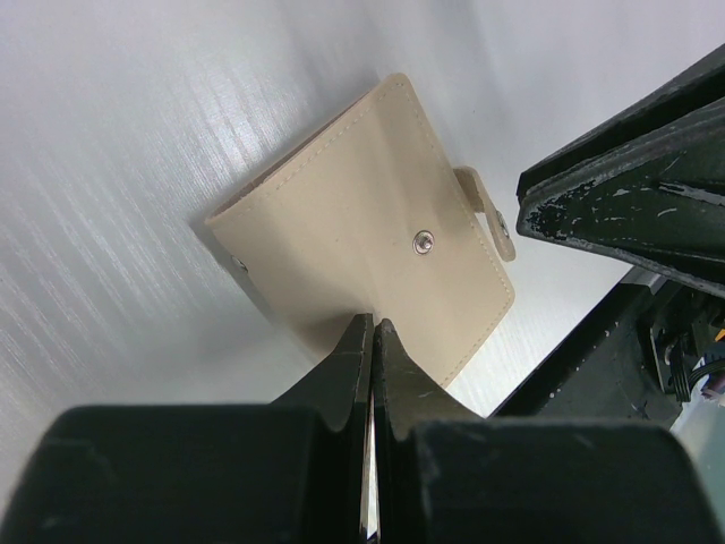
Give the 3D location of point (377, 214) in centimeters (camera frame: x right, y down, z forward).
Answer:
(0.3, -1.9, 14.5)

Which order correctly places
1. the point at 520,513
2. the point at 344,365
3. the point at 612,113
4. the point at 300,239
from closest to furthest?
1. the point at 520,513
2. the point at 344,365
3. the point at 300,239
4. the point at 612,113

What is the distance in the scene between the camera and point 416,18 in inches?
6.24

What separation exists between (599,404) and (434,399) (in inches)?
8.72

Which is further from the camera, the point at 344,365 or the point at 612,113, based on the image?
the point at 612,113

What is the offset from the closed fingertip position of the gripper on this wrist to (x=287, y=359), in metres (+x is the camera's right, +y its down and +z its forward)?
(-0.028, 0.010, 0.000)

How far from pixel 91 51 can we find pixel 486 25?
14.2 centimetres

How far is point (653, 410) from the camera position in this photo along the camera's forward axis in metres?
0.291

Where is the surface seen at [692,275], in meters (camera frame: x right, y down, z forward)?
(0.084, 0.001, 0.113)

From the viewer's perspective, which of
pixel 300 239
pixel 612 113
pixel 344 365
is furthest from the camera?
pixel 612 113

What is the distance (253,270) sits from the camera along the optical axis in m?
0.129

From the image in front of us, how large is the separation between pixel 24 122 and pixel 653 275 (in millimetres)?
316

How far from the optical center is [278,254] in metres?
0.129

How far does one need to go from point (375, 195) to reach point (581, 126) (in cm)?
13.7

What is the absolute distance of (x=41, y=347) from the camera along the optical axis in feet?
0.366

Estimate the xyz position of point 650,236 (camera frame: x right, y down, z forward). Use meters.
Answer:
(0.075, -0.010, 0.116)

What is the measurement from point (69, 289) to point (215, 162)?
0.168 ft

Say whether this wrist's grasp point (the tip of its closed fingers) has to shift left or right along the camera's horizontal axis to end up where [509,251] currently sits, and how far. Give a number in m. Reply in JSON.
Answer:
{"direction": "right", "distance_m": 0.052}

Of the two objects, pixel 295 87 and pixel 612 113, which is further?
pixel 612 113

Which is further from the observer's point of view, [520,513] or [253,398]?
[253,398]

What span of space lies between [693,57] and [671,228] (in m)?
0.233

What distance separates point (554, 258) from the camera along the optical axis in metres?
0.222

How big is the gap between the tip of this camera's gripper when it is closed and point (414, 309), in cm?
2.0

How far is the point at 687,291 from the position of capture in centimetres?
28.7

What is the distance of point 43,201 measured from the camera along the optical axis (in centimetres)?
10.8

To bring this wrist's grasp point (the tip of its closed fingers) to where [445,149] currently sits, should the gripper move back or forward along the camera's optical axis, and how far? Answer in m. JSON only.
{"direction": "forward", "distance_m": 0.025}

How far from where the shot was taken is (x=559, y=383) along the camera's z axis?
0.237 meters
